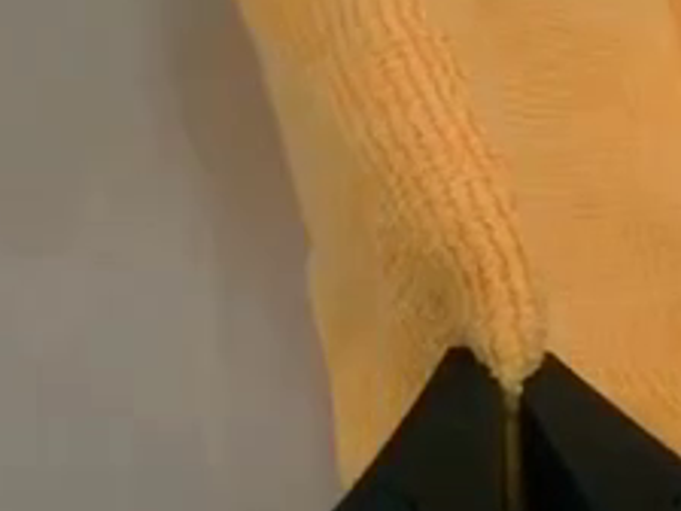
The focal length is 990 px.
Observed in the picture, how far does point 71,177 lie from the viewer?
175mm

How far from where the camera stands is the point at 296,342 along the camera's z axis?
16.3 cm

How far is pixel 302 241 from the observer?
16.8cm

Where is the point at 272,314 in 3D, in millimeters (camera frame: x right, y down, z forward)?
(-11, 10, 165)

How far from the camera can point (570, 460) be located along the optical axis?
76mm

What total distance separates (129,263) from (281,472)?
0.044m

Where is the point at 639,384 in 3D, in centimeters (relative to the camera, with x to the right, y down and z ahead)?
(3.6, 1.6, 11.6)

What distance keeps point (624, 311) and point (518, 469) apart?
3.7 centimetres

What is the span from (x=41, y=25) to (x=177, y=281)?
5.7 cm

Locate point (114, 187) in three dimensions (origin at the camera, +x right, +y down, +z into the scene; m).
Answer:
(-0.038, -0.012, 0.174)

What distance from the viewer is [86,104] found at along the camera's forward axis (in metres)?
0.179

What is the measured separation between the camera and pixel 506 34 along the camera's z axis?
122mm

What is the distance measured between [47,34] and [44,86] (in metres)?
0.011

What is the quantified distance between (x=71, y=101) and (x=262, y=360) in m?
0.059

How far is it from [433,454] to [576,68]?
0.219ft

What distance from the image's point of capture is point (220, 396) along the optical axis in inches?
6.32

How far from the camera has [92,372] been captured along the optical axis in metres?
0.163

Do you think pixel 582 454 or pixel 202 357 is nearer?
pixel 582 454

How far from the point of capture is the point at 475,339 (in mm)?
103
